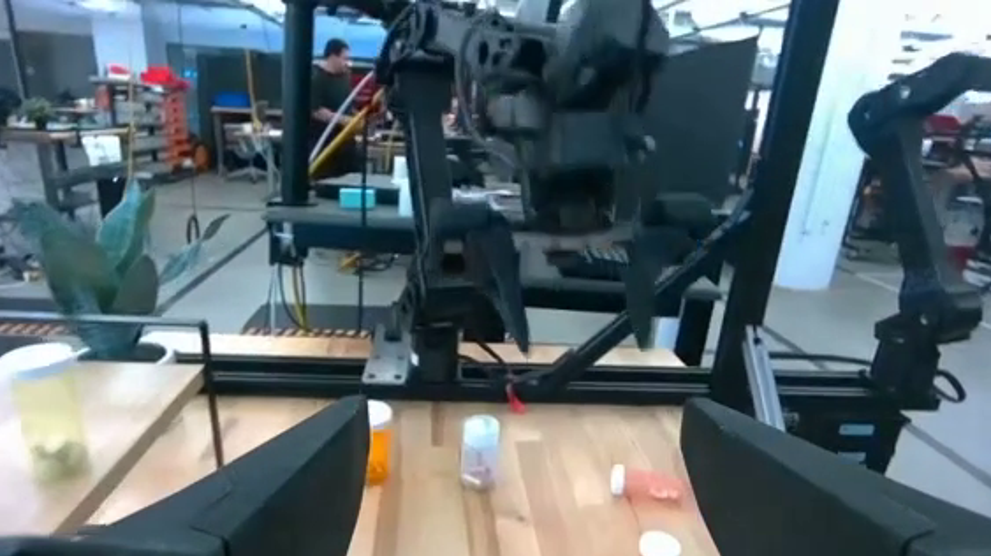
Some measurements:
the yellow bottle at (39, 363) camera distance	0.249 m
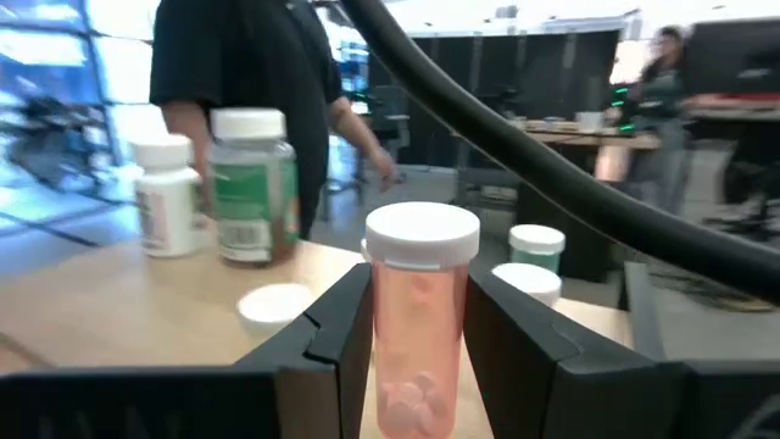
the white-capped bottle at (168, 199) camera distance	0.304 m
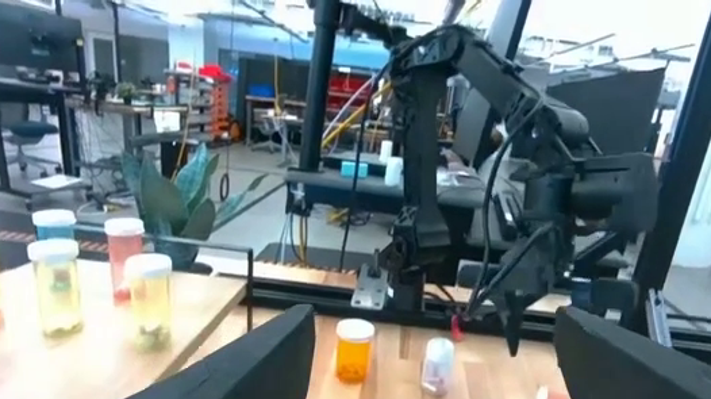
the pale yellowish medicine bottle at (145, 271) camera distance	0.275 m
